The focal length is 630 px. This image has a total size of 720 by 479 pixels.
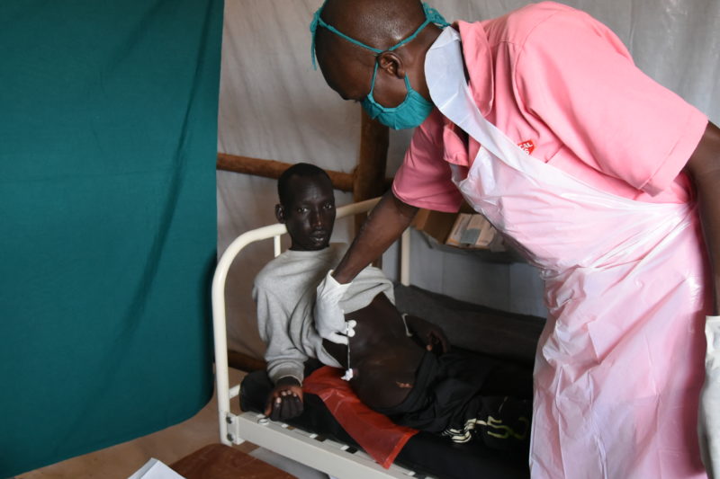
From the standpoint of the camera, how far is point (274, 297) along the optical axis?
77.2 inches

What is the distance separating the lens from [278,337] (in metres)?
1.96

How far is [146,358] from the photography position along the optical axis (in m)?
2.05

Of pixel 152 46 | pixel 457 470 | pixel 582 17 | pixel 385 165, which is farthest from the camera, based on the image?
pixel 385 165

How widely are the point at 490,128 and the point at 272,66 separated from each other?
6.15ft

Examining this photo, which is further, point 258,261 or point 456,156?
point 258,261

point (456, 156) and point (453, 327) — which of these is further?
point (453, 327)

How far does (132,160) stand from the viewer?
1.89 m

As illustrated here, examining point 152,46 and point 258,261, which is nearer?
point 152,46

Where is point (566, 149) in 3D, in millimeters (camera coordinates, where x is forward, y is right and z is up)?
(1060, 346, 151)

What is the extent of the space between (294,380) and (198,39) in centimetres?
108

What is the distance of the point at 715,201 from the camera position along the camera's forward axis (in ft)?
3.15

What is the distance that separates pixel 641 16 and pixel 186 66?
1361mm

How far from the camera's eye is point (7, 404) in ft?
5.83

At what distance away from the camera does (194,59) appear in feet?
6.43

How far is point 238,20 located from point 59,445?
6.15 feet

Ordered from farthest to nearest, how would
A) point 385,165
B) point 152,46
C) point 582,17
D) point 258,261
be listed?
point 258,261, point 385,165, point 152,46, point 582,17

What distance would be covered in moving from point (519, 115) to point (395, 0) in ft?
0.95

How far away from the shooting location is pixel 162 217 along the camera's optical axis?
1.99 m

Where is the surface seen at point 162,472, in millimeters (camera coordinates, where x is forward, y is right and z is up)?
(1177, -367, -433)

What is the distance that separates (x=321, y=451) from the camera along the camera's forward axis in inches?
66.9

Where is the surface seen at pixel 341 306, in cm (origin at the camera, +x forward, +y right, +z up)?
(190, -6, -20)

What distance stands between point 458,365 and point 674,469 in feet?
2.81
